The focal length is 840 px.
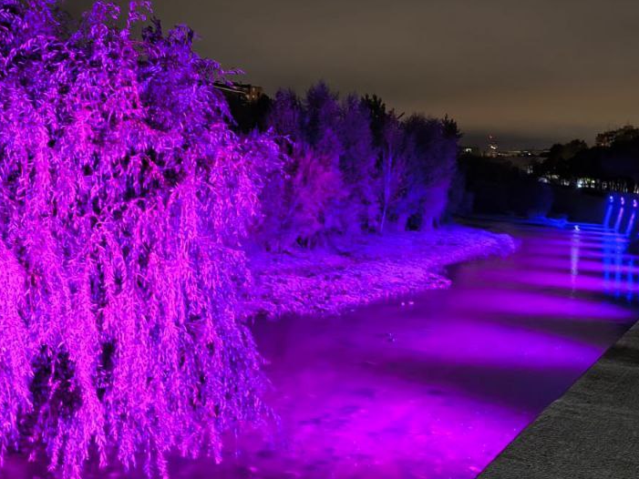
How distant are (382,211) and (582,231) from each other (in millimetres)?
18544

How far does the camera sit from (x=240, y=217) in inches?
279

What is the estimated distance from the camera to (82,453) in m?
6.71

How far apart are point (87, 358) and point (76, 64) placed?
2486 mm

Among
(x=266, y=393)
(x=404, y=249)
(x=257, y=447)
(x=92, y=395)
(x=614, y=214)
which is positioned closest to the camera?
(x=92, y=395)

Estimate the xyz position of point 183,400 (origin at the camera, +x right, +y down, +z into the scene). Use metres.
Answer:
(-1.15, 1.35, 7.06)

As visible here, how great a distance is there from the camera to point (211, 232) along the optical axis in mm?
7091

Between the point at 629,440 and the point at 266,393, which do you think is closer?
the point at 629,440

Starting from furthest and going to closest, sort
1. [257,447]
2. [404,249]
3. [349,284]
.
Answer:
[404,249]
[349,284]
[257,447]

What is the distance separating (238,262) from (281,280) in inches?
556

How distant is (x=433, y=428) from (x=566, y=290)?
14.5 metres

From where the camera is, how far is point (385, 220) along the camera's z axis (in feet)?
128

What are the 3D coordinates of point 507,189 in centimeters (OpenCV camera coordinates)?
(1432, -382, 6484)

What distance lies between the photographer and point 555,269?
29.4 m

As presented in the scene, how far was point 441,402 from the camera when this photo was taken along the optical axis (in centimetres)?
1117

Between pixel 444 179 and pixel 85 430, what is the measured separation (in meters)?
37.2

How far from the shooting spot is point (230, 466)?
26.4ft

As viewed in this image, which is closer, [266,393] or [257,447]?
[257,447]

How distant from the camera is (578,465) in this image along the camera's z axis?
4161mm

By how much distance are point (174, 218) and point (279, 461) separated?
120 inches

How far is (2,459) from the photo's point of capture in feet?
23.1

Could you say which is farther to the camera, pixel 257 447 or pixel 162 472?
pixel 257 447

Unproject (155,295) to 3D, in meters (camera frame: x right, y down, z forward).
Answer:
(-1.32, 0.45, 6.71)
